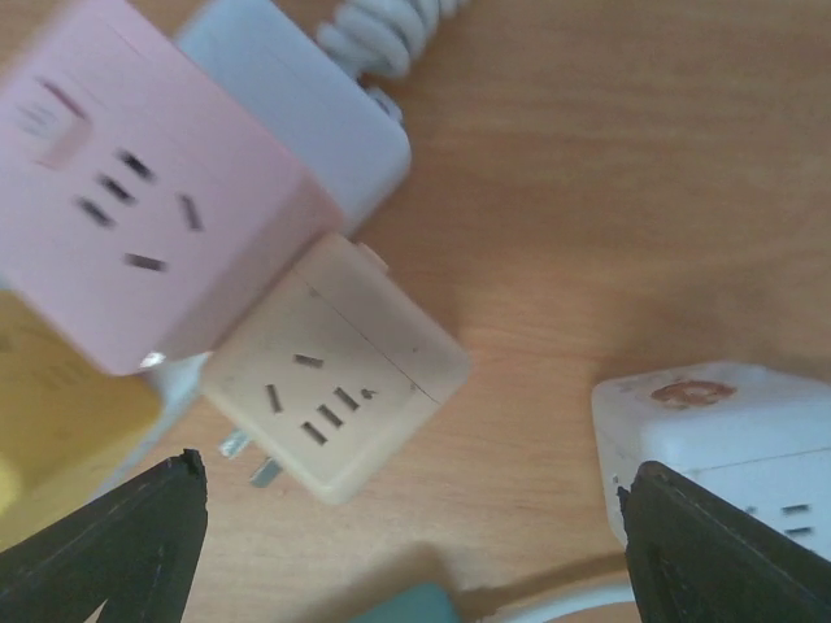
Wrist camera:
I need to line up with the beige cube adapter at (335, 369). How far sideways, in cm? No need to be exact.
The horizontal offset in the image from the tool tip to the beige cube adapter at (335, 369) is 2 centimetres to the left.
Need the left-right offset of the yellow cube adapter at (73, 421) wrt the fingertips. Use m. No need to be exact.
The side offset from the fingertips to the yellow cube adapter at (73, 421) works out to 0.08 metres to the left.
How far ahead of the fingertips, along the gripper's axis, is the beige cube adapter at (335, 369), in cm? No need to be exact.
Along the tool axis, the beige cube adapter at (335, 369) sits beyond the tool tip by 4 centimetres.
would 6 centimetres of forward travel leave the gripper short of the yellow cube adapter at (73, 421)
no
